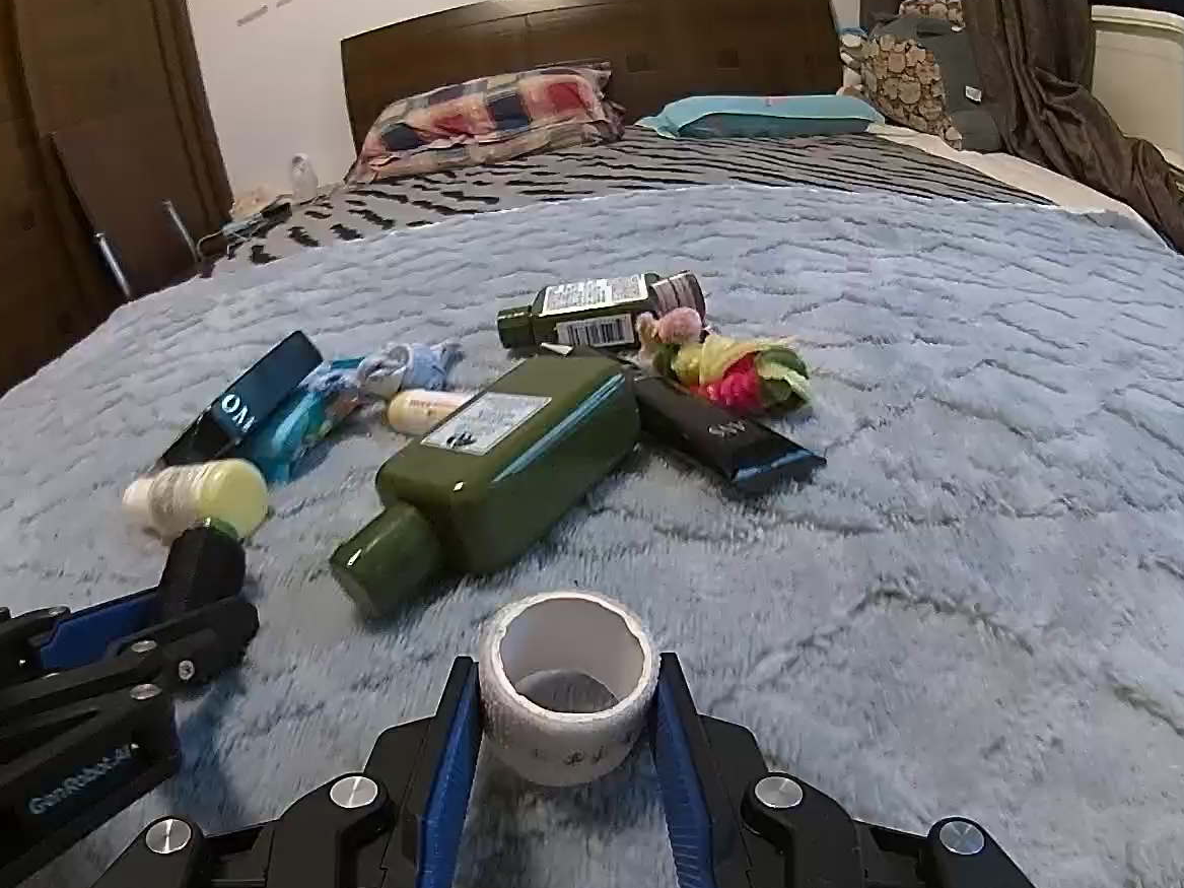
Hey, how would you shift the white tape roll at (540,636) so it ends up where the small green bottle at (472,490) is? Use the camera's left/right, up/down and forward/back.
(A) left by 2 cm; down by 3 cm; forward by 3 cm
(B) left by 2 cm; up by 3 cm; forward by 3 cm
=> B
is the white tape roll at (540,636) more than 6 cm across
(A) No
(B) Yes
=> A
